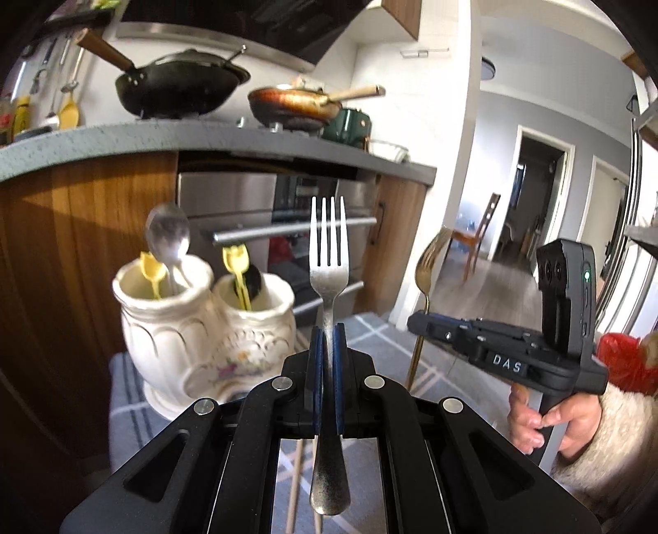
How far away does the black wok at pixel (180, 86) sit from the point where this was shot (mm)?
~369 millimetres

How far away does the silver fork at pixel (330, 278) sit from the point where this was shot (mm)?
~148 millimetres

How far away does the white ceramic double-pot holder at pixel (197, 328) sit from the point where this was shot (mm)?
~168 millimetres

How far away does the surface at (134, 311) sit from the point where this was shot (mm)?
~136 millimetres

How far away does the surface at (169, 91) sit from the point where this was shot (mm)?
~363 millimetres

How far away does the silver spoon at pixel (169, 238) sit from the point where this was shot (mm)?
~185 millimetres

